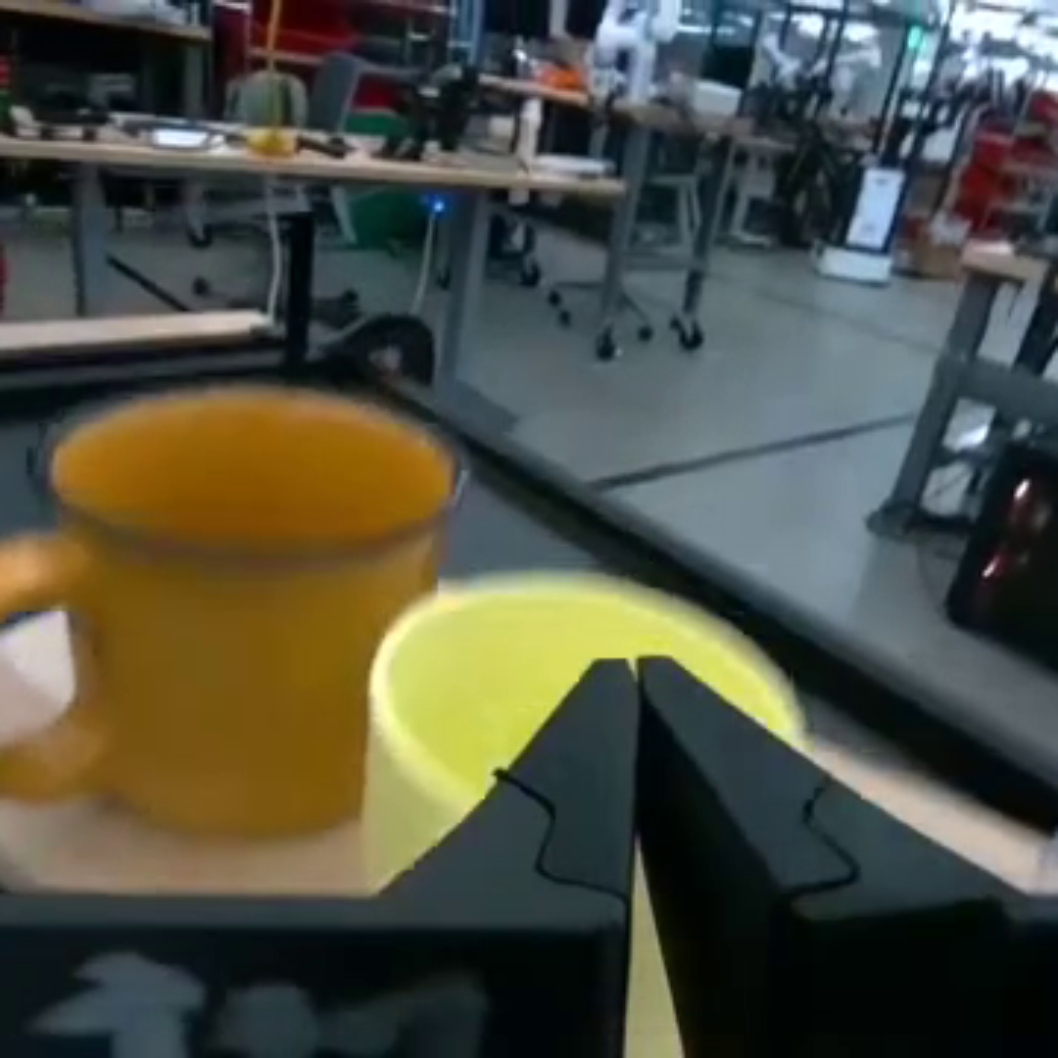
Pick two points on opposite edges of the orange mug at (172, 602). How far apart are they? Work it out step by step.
Actual span ≈ 12.1 cm
Edges: (123, 801), (226, 388)
Apparent span = √((226 − 123)² + (801 − 388)²) = 426 px
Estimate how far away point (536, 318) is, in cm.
409.5
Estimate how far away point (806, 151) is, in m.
4.393
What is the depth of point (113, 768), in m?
0.247
